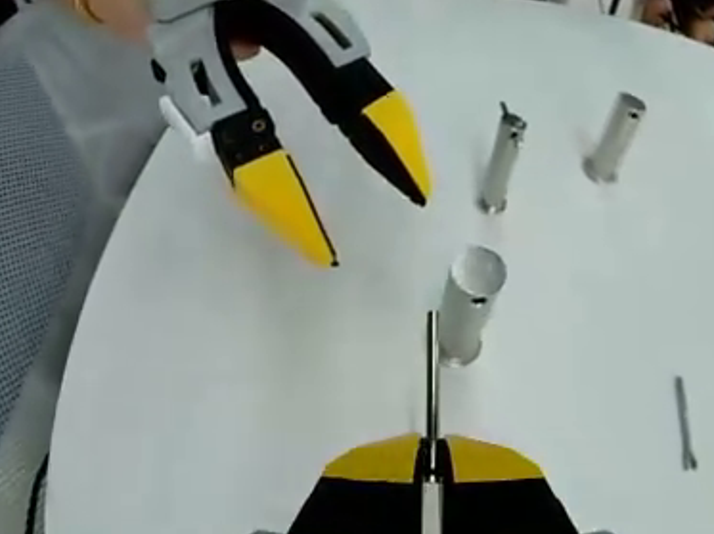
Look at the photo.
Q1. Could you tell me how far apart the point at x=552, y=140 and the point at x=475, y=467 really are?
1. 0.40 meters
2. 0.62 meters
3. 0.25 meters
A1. 3

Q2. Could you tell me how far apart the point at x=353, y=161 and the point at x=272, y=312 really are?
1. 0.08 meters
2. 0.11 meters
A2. 2

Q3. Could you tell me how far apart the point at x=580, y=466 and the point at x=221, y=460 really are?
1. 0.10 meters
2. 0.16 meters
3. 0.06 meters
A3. 2

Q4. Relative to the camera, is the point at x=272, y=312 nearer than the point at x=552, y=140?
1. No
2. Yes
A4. 2

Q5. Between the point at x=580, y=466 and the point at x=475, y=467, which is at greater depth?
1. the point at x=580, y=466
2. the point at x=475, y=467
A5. 1

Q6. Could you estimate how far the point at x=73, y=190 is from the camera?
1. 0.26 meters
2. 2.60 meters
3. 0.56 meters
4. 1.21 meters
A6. 1

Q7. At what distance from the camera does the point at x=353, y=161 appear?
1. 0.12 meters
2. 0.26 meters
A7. 2

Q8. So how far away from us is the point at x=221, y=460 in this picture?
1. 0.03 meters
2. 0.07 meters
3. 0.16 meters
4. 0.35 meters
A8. 3

